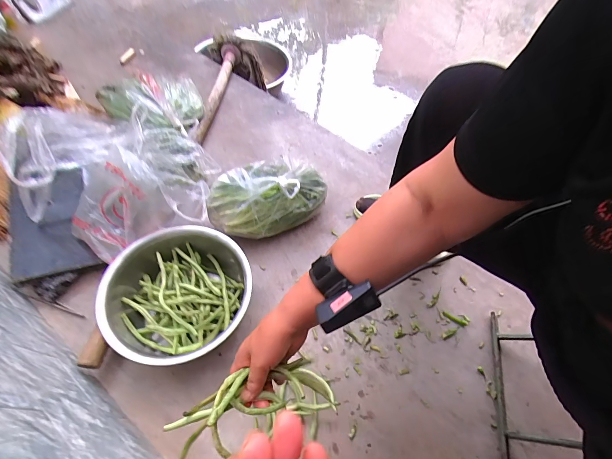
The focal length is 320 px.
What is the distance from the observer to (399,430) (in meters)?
0.551

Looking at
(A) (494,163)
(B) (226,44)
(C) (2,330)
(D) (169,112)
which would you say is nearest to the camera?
(A) (494,163)

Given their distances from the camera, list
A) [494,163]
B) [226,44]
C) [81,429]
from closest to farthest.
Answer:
[494,163] → [81,429] → [226,44]

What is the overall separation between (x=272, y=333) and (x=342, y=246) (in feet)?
0.443

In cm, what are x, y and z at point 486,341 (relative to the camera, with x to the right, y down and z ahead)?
(37.8, 23.4, 63.9)

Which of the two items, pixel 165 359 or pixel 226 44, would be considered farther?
pixel 226 44

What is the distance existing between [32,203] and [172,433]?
53.9 cm

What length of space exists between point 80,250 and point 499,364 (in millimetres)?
887

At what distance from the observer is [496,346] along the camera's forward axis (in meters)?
0.611

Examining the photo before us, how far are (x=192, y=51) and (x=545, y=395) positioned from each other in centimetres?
139.4

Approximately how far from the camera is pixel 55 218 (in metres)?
0.742

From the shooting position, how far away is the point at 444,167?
0.315 metres

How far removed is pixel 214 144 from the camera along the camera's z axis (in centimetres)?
91.1

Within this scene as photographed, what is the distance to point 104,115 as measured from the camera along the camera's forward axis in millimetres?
961

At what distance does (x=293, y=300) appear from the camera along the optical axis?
0.383 metres

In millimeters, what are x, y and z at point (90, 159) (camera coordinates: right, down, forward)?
(-438, -140, 680)

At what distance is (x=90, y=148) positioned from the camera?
677mm

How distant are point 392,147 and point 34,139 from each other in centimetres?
145.2

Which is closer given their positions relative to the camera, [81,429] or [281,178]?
[81,429]

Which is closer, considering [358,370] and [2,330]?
[2,330]

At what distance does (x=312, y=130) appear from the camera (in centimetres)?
99.7

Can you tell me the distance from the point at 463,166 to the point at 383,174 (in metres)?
0.627

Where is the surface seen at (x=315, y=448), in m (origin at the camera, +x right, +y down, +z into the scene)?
(0.005, 0.107, 0.149)
